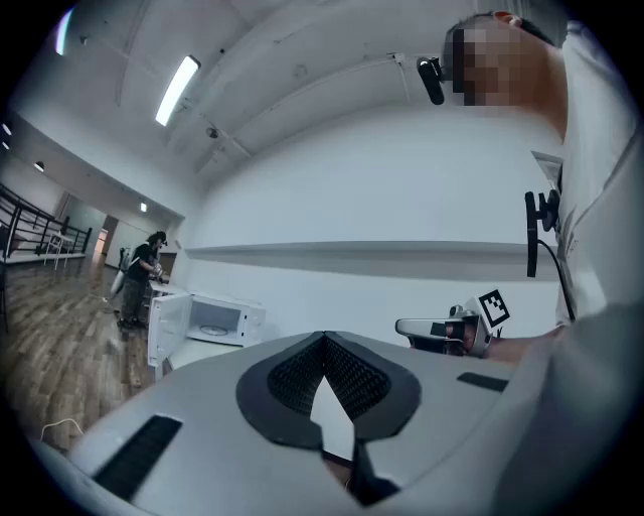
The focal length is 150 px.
### The microwave at pixel (217, 320) is how far from the camera, in centimetres? Roughly is fine.
89 cm

### Camera-to-pixel (277, 245) range, in centimetres? Roughly is fine.
115 cm

### So how far is the microwave at pixel (217, 320) from pixel (453, 175), in centimetres? Roughly is fine.
180 cm

